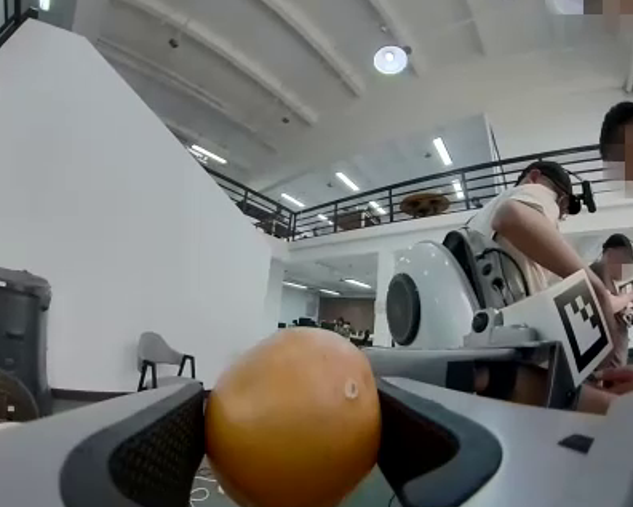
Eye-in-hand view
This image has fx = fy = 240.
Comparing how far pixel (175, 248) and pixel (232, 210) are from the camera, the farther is pixel (232, 210).
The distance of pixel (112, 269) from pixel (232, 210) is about 5.0 feet.
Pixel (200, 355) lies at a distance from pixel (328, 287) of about 19.9 feet.
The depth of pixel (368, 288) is 26.2 feet.
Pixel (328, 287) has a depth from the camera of 26.7 feet.
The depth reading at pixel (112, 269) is 5.7 feet.
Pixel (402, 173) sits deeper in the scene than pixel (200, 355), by 14.7 feet.
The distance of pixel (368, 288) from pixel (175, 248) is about 22.0 feet.
